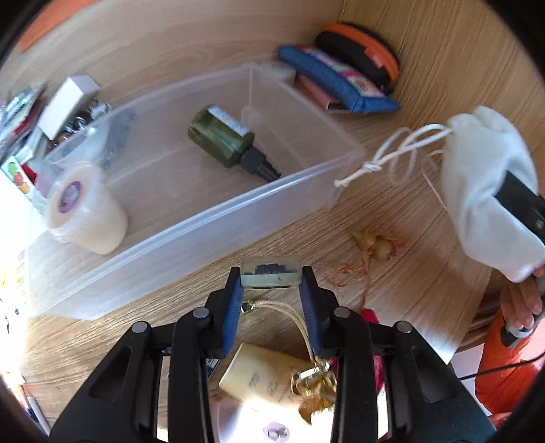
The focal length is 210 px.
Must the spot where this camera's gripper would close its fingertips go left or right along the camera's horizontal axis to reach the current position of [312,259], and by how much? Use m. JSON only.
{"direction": "right", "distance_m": 0.035}

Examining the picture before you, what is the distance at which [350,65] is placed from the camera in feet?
0.769

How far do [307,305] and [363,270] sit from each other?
0.105 m

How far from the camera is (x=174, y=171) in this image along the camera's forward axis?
7.64 inches

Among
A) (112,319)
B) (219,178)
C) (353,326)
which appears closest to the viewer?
(353,326)

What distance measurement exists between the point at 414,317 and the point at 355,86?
285 millimetres

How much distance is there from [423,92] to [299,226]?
0.315 meters

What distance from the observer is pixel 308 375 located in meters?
0.099

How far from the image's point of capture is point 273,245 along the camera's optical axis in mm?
175

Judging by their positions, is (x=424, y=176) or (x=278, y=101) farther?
(x=424, y=176)

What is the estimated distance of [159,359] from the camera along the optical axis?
6.0cm

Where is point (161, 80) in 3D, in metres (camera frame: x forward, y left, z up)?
(0.230, 0.171, 0.225)

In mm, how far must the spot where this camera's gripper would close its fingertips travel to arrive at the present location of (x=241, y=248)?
49

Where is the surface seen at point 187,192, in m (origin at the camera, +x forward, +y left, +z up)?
(0.185, 0.080, 0.033)

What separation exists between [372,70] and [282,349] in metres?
0.360

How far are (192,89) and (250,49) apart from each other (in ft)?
0.617

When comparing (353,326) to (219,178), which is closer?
(353,326)

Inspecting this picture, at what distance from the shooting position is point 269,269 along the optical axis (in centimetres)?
11.2

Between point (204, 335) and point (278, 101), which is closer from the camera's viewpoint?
point (204, 335)

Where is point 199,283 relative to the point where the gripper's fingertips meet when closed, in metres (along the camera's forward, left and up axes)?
(0.023, 0.057, -0.010)

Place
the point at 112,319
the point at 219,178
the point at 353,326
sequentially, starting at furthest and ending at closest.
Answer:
the point at 219,178
the point at 112,319
the point at 353,326

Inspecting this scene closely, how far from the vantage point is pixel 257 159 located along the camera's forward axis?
173 millimetres

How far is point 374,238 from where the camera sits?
177mm

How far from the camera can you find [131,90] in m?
0.209

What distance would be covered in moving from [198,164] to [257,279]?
0.478ft

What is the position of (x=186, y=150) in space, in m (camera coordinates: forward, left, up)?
(0.206, 0.094, 0.085)

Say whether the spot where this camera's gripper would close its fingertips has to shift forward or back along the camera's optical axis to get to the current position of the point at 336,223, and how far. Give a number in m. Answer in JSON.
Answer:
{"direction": "forward", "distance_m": 0.060}
